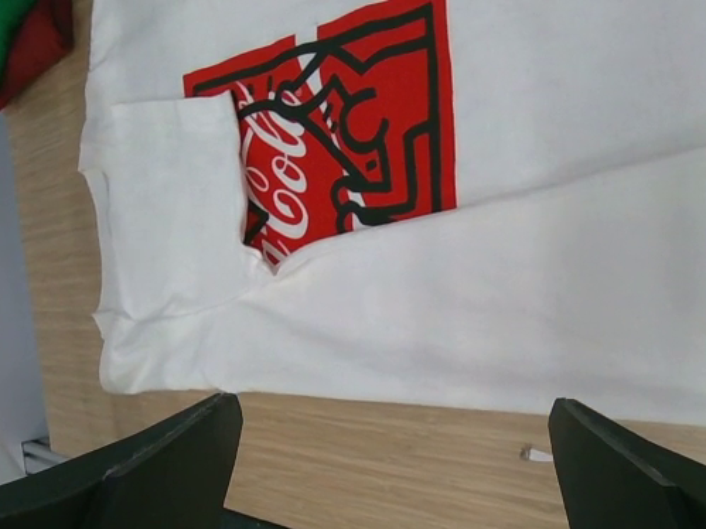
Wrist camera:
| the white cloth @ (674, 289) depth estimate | 262 mm |
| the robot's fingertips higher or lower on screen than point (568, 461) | Higher |
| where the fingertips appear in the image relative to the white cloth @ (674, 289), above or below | Below |
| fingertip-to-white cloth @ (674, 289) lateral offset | Right: 132 mm |
